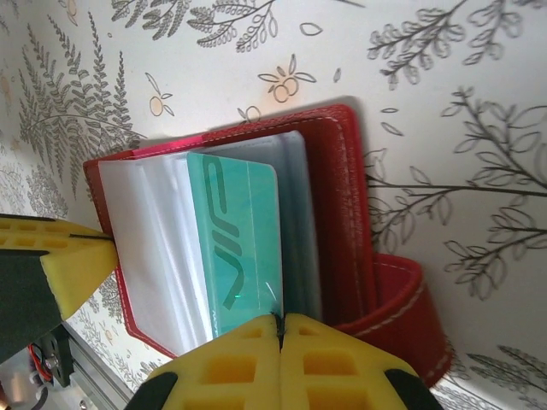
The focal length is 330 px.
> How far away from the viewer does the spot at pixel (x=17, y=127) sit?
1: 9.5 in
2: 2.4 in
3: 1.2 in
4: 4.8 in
1
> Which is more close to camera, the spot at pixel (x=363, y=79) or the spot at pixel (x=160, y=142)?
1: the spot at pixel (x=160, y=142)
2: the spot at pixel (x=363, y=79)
2
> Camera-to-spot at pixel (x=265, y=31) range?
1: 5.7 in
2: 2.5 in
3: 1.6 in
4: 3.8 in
4
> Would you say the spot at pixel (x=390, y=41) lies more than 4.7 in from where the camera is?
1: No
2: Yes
1
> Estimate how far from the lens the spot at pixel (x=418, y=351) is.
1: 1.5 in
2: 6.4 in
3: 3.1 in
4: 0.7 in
3
